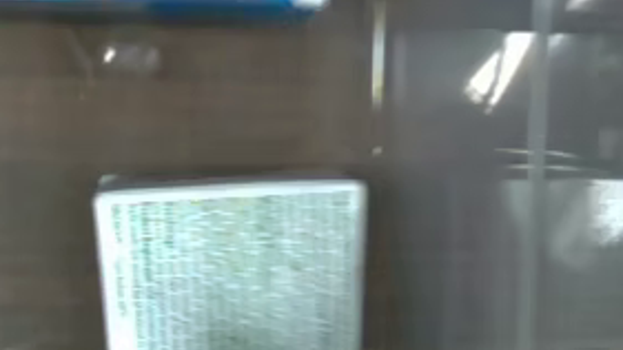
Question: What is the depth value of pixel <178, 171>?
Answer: 16.4 cm.

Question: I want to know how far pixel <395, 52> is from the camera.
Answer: 17.1 cm.

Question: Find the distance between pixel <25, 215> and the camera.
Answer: 15.9 cm.

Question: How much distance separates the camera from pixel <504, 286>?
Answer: 18.5 cm.

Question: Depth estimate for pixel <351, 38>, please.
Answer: 16.8 cm.

